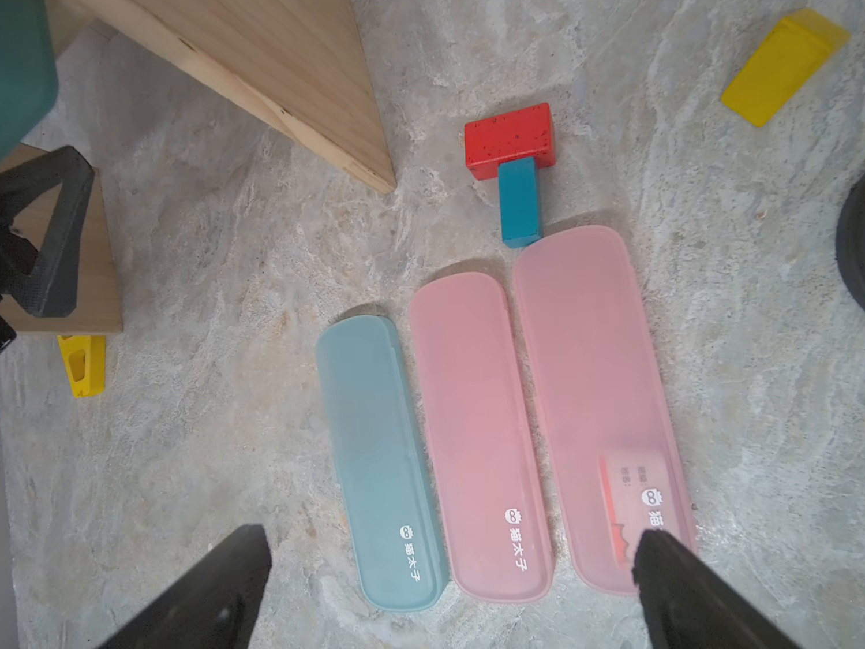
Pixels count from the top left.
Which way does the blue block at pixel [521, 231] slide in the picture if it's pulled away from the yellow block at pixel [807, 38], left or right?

Left.

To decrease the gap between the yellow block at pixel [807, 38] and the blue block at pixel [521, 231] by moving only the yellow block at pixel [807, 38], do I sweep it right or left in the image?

Left.

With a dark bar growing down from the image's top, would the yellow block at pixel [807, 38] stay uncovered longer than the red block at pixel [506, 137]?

No.

